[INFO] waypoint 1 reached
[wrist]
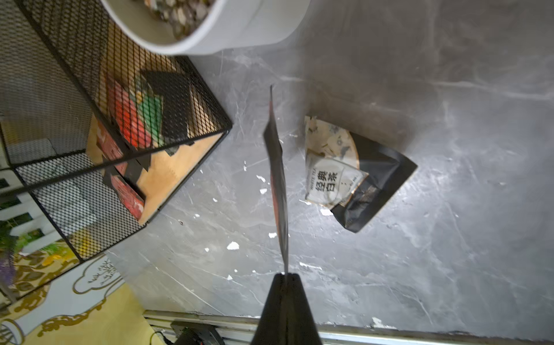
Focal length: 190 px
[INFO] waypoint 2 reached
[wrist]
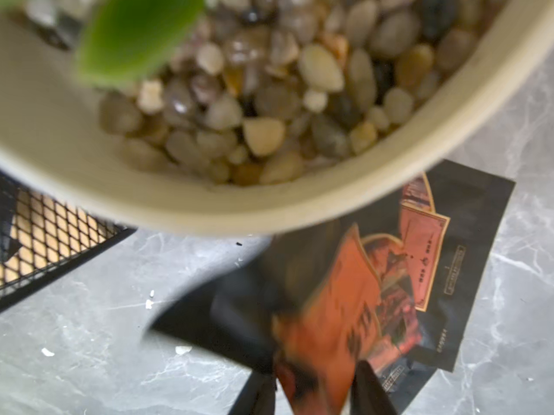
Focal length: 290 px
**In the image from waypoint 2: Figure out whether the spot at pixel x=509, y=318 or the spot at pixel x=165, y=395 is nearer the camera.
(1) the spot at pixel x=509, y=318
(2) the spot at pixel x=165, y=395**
1

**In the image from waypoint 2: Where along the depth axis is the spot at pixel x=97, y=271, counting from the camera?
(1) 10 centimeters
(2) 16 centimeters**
2

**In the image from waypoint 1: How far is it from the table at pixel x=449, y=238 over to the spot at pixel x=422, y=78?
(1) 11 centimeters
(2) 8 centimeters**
1

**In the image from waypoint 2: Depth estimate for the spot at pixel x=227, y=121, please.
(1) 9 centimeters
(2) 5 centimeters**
2

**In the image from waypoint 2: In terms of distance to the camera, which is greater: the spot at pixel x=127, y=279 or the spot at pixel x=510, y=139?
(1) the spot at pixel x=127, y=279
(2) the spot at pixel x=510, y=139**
1

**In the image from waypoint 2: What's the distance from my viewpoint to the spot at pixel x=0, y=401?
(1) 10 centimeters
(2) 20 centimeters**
2

